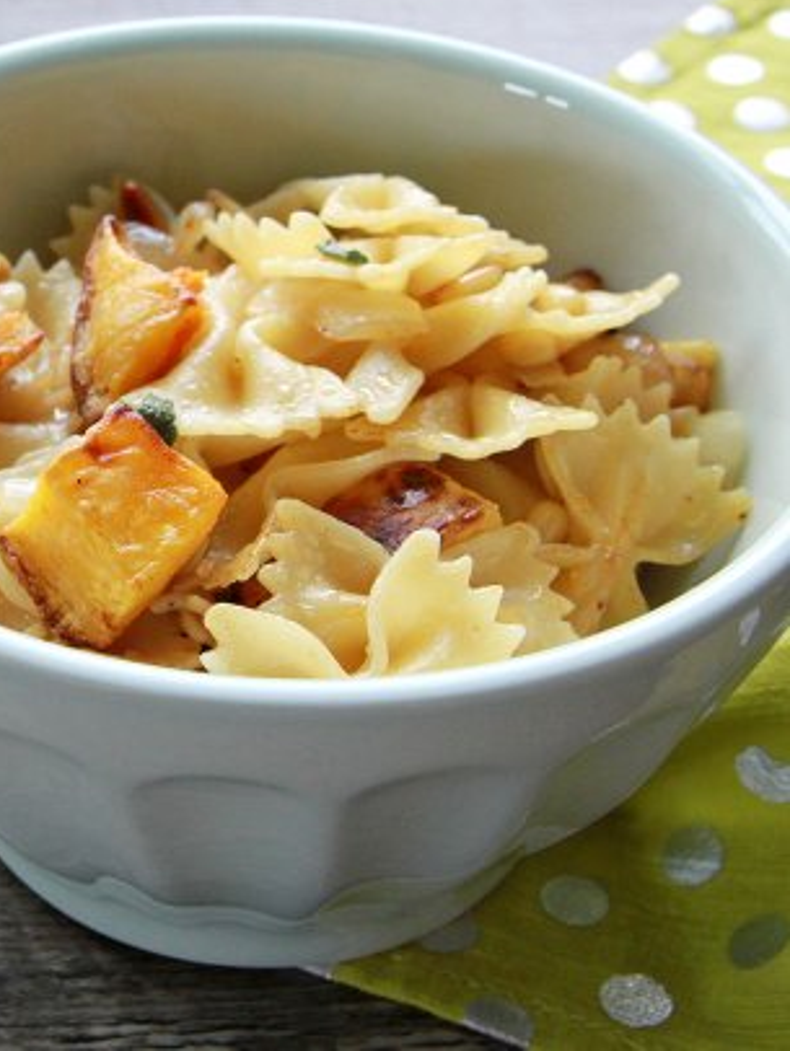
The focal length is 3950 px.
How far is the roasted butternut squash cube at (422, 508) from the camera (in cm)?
52.2
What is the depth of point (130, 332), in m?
0.543
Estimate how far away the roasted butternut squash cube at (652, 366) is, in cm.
55.0
